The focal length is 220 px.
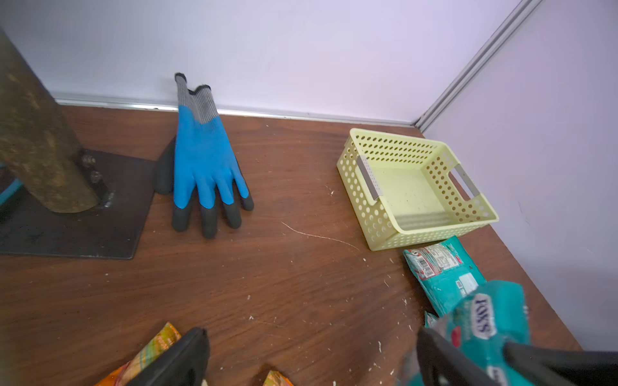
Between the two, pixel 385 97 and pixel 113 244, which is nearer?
pixel 113 244

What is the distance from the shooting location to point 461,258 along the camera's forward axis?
16.89 inches

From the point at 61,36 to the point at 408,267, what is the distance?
619mm

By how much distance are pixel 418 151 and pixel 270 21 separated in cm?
41.2

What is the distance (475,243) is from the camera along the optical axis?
0.522 m

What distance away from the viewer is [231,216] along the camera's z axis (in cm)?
30.5

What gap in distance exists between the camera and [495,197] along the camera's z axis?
601mm

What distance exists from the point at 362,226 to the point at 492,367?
262 millimetres

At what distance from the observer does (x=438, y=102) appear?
69.1 centimetres

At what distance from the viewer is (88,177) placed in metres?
0.232

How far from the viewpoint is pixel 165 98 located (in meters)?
0.394

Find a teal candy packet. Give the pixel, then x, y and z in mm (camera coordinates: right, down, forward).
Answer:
[485, 320], at (133, 78, 163)

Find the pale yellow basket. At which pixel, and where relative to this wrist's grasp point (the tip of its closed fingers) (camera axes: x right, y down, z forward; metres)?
(375,214), offset (0.108, -0.043, 0.263)

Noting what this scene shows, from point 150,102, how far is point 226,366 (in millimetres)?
413

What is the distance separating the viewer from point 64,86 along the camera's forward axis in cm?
33.2

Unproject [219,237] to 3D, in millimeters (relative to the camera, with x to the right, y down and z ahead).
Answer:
(-125, 36, 302)

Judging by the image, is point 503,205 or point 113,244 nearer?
point 113,244

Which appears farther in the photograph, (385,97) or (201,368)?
(385,97)

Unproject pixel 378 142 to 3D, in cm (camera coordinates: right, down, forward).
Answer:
(14.8, -13.6, 46.6)

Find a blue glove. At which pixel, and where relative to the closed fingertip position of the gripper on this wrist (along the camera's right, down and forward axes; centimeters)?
(204,157), offset (-15.9, -12.5, 23.2)

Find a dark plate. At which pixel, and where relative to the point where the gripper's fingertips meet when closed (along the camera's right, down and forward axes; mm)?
(67, 227), offset (-272, -33, 147)
